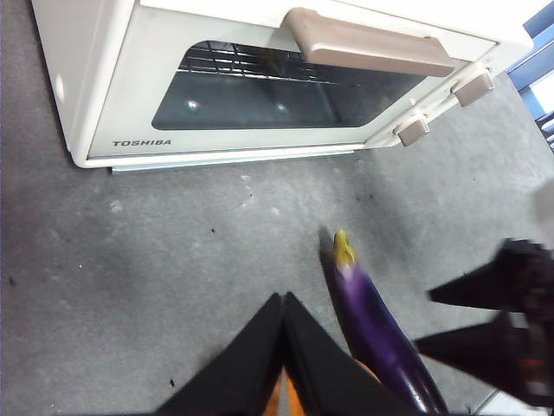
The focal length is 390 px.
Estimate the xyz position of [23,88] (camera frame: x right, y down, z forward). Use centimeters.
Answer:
(-20.2, -9.3, 30.7)

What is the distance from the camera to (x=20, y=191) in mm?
276

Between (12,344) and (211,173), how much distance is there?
198 millimetres

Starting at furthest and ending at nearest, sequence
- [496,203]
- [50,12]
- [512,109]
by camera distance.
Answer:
[512,109], [496,203], [50,12]

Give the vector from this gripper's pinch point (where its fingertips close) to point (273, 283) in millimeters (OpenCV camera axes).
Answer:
(-10, 38, 231)

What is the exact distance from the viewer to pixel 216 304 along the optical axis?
0.32 metres

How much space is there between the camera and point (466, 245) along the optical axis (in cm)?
54.2

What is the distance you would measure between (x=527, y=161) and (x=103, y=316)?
2.612 feet

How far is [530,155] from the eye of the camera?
2.592 feet

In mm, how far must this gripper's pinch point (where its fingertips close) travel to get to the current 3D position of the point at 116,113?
174

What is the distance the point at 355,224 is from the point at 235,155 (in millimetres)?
167

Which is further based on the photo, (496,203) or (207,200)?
(496,203)

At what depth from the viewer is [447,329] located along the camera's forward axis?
0.46 meters

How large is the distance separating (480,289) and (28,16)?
1.435ft

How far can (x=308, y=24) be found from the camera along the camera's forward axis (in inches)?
7.89

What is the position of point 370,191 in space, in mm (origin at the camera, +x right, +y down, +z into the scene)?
(107, -21, 481)

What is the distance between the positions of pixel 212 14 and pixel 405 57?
4.66 inches

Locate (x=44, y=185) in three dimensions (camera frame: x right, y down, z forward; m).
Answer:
(-0.173, -0.017, 0.286)

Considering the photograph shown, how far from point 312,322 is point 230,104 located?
12.46 inches

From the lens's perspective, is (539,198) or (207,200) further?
(539,198)

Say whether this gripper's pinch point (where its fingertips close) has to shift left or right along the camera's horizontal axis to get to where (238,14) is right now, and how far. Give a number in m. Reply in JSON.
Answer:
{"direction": "left", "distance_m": 0.023}

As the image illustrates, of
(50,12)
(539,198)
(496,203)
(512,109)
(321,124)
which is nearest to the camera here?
(50,12)

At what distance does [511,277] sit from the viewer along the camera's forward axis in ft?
0.96

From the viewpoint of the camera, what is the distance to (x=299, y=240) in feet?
1.28

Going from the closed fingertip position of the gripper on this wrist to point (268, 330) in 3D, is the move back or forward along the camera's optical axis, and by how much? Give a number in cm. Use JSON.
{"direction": "back", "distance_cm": 2.7}

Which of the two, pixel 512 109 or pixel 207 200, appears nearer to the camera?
pixel 207 200

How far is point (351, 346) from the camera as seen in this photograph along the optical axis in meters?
0.37
